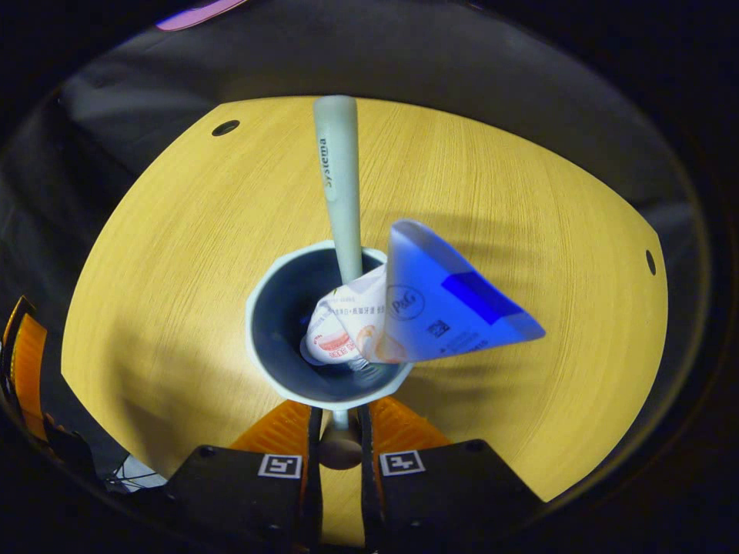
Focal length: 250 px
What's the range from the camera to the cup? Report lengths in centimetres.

Roughly 12.2 cm from the viewpoint.

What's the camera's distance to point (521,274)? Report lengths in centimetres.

Roughly 23.0 cm.

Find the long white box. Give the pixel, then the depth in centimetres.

This image doesn't seem to have a long white box in it.

